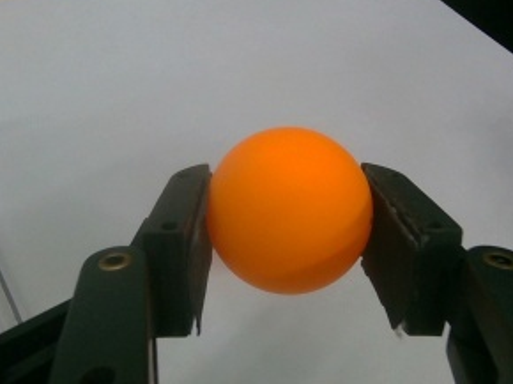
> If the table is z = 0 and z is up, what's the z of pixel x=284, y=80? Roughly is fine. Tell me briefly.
It's 0 mm up.
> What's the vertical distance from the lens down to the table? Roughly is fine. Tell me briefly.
It's 208 mm up.
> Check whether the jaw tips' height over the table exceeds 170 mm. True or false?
false
